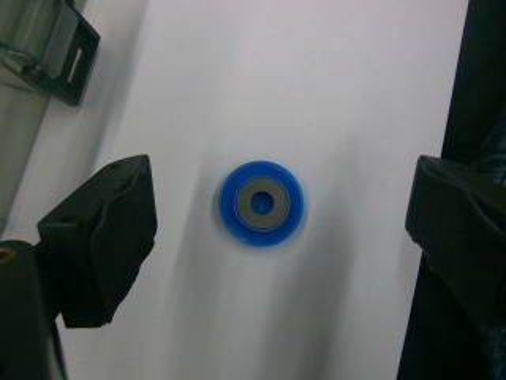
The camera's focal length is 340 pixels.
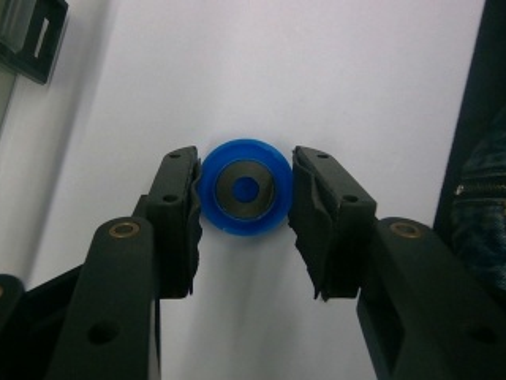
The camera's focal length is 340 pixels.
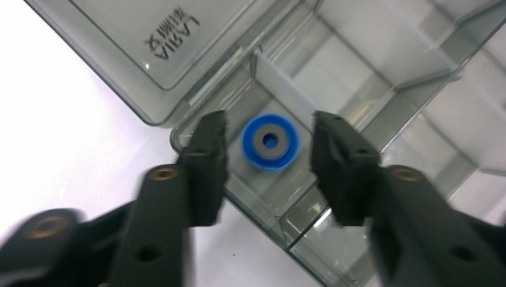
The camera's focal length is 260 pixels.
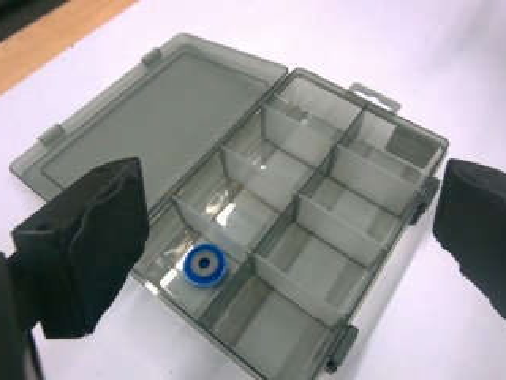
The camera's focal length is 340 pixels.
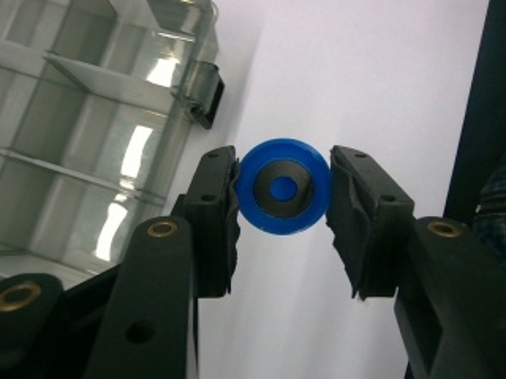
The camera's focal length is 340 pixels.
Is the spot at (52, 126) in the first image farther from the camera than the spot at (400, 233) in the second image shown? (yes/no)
Yes
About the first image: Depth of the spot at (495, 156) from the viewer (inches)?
8.0 in
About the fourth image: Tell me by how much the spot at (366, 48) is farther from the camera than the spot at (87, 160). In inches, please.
2.5 in
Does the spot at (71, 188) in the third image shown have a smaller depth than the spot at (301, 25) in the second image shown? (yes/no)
No
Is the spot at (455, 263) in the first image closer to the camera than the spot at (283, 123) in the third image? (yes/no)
Yes
